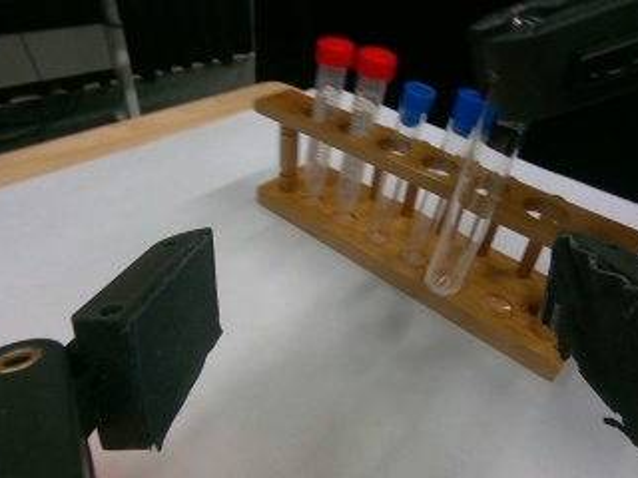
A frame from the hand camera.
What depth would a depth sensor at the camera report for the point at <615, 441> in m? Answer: 0.207
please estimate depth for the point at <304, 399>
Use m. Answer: 0.217
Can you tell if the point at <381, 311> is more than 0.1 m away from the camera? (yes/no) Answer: yes
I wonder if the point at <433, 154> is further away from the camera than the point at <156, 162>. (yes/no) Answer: no
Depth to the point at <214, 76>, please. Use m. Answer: 2.271
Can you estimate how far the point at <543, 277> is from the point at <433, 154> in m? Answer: 0.113
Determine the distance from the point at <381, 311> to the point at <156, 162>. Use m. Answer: 0.246
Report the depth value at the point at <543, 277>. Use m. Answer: 0.276
